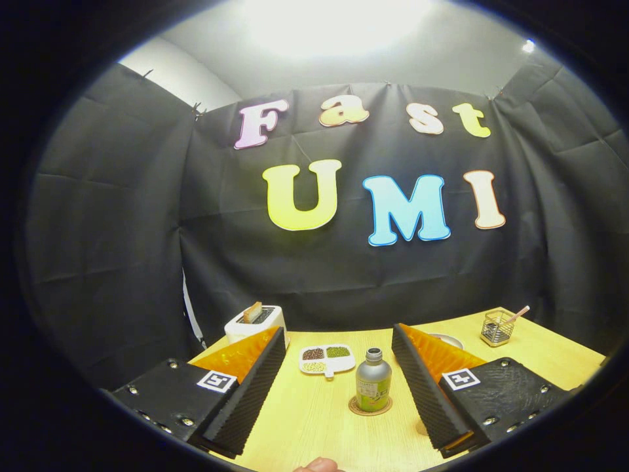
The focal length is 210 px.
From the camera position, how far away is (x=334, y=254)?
76.9cm

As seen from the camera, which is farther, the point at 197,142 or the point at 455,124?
the point at 197,142

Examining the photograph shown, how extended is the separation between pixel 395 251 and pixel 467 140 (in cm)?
73.4

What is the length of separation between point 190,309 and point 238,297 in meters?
0.33

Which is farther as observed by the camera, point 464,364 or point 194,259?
point 194,259

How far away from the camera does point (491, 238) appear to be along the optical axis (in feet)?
2.25

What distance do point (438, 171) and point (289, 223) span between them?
65.3cm

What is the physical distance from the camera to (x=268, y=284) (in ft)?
2.60

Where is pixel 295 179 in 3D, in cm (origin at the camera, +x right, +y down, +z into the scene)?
(-8.0, -25.5, 81.7)

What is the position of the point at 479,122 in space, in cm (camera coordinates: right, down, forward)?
(84.3, -72.5, 72.8)

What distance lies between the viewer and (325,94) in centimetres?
85.0

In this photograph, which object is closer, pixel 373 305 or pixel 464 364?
pixel 464 364

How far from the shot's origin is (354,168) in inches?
31.18

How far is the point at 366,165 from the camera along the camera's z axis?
2.581 ft

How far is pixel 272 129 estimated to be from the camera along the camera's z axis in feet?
2.82

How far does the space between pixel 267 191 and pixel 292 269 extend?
36.1 cm

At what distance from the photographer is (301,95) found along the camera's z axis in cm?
86.7

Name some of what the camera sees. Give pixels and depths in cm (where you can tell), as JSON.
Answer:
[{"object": "small white dish", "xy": [327, 361], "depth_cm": 47.8}, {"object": "light wooden table", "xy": [301, 420]}, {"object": "white toaster", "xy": [255, 323]}, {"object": "round brown coaster", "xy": [370, 413]}, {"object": "small wire basket", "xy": [497, 327]}]
